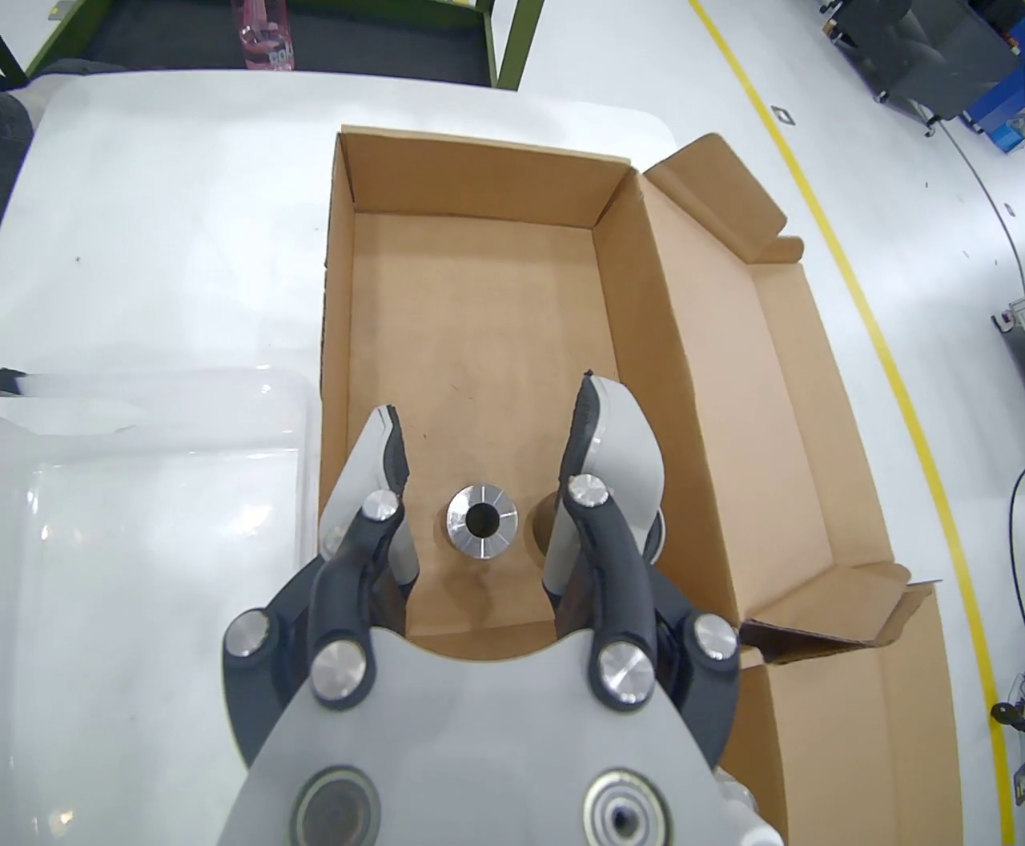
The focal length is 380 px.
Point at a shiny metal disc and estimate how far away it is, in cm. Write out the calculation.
Location: (482, 518)
Opposite edges: (482, 484), (482, 559)
Apparent size = 559 - 484 = 75 px
Real size ≈ 3.8 cm
Distance = focal length × real size / apparent size = 380 × 3.8 / 75 = 19.3 cm
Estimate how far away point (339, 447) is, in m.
0.214
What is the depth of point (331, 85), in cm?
33.3
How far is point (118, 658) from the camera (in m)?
0.190
